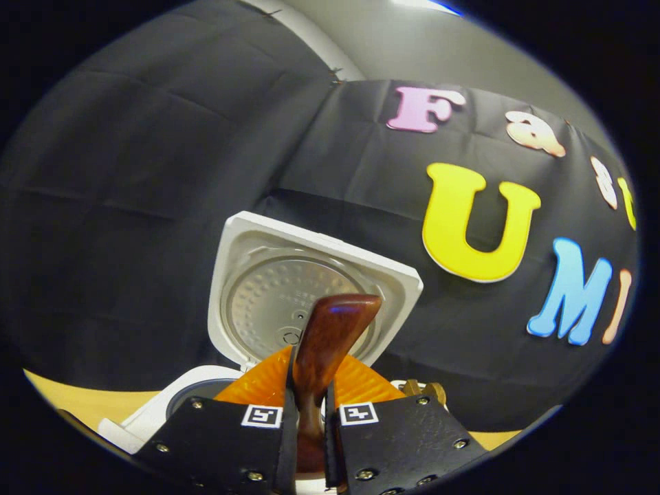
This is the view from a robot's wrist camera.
1. Which one is closer up, the point at (480, 274) or the point at (390, 282)?
the point at (390, 282)
2. depth from camera for the point at (368, 379)
about 0.093 m
3. Quick one: depth of the point at (265, 289)?
about 0.233 m
4. Give me the difference in range between the point at (329, 196) and the point at (462, 244), the first being farther.
about 0.160 m
5. What's the distance between the point at (390, 282) and the point at (483, 169)?
about 0.572 m
